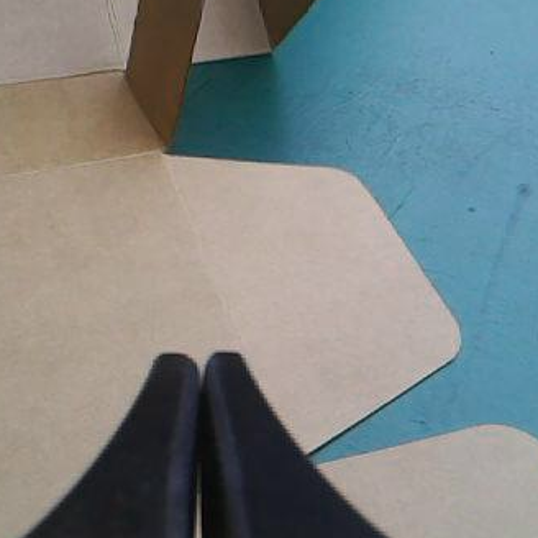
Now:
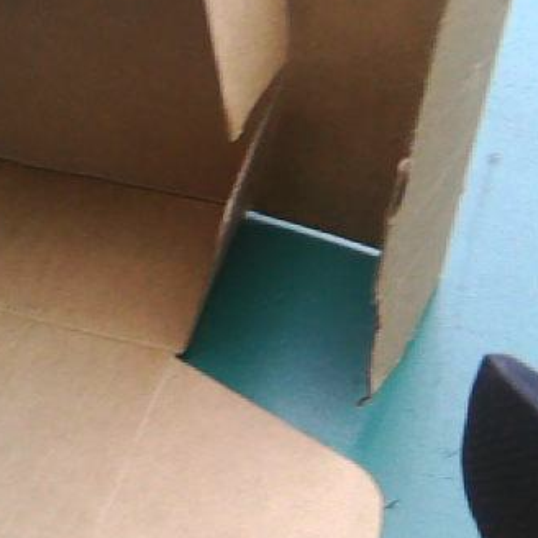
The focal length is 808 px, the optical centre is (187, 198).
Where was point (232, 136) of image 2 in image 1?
moved
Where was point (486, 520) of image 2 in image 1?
on the gripper
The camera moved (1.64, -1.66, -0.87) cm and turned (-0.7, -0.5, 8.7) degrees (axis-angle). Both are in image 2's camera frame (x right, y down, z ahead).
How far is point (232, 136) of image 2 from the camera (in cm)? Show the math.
Match in image 1: it moved, so can't triangulate
Depth by eye ≈ 31.3 cm
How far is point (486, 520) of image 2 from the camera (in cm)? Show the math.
Match in image 1: it moves with the camera, so can't triangulate
Depth by eye ≈ 11.4 cm
